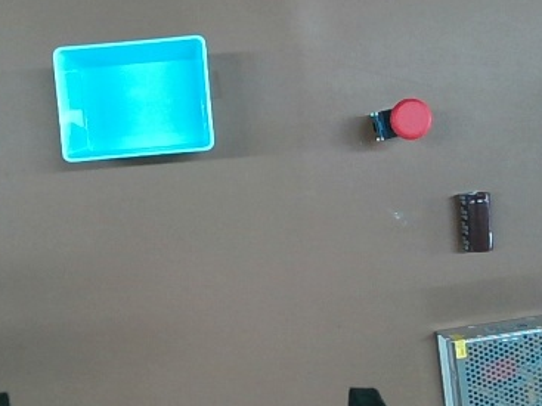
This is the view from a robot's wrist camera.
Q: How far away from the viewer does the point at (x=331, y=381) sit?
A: 64 cm.
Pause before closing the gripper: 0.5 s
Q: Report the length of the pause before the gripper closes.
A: The pause is 0.5 s.
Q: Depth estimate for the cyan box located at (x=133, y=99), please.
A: 59 cm.
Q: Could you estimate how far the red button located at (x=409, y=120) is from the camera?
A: 54 cm.
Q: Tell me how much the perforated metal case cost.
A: Can't tell from the photo.
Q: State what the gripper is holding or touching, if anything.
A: Nothing that can be seen.
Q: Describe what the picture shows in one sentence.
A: A bright cyan tray, a small part with a round red top, a dark cylinder and a perforated metal case sit on a plain grey-brown surface.
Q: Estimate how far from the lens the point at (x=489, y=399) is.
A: 63 cm.
